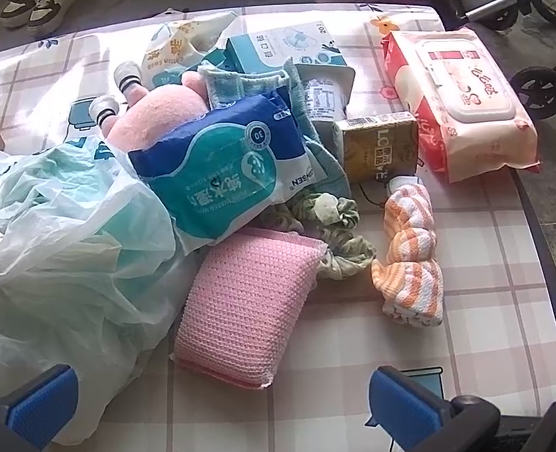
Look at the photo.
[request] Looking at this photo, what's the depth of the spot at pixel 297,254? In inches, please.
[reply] 12.2 in
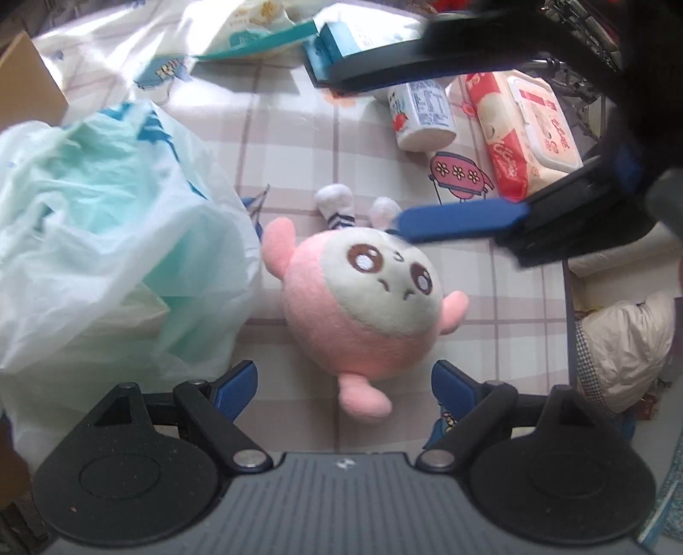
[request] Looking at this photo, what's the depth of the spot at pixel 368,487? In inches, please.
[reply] 2.1 in
